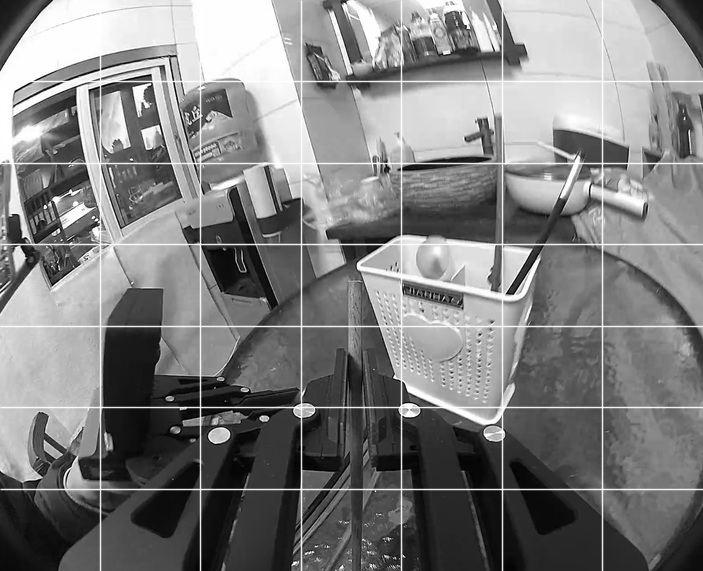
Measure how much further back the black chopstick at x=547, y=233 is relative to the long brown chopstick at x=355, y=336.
about 3.1 cm
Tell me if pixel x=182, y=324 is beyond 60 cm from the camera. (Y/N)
Y
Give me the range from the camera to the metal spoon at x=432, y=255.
about 24.8 cm
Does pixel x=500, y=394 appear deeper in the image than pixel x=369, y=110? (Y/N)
N
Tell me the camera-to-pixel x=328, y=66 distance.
about 79.5 cm
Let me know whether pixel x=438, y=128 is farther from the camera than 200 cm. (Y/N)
N
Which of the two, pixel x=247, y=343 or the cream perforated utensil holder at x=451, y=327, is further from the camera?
pixel x=247, y=343
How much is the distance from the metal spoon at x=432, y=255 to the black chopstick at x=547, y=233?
about 11.0 cm
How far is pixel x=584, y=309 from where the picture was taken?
about 29.9 cm
